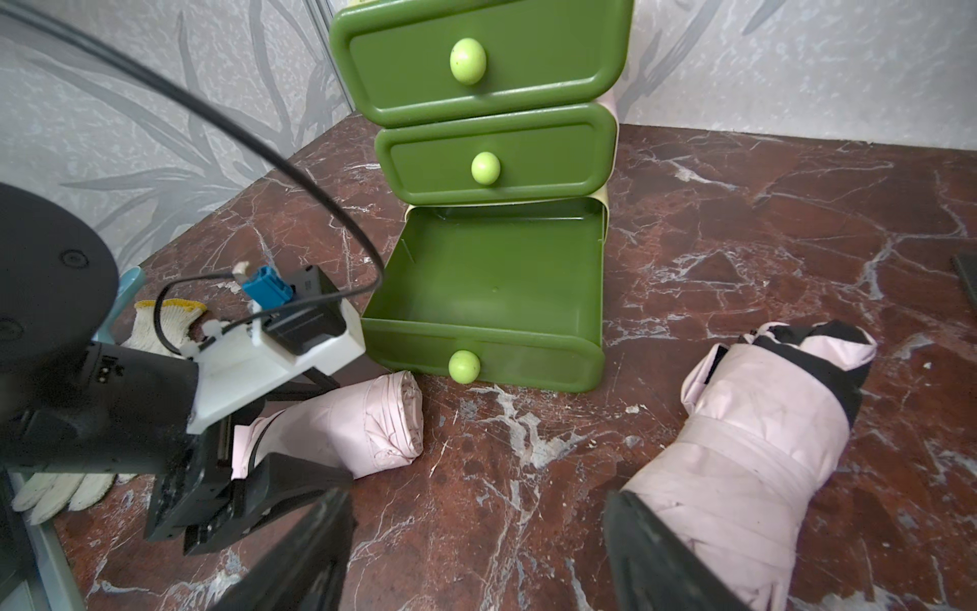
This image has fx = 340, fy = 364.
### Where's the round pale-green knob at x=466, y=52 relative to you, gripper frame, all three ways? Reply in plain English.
The move is 9 mm to the left, 126 mm up and 200 mm forward.

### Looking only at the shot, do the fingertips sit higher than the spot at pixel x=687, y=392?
No.

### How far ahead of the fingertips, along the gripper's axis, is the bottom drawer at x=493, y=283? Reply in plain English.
256 mm or so.

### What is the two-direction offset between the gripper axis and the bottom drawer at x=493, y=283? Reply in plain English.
To line the gripper up with the bottom drawer at x=493, y=283 in its own frame, it should move 14 mm to the right and 45 mm down.

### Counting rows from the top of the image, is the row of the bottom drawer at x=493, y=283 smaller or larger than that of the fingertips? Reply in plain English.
The row number is smaller for the bottom drawer at x=493, y=283.

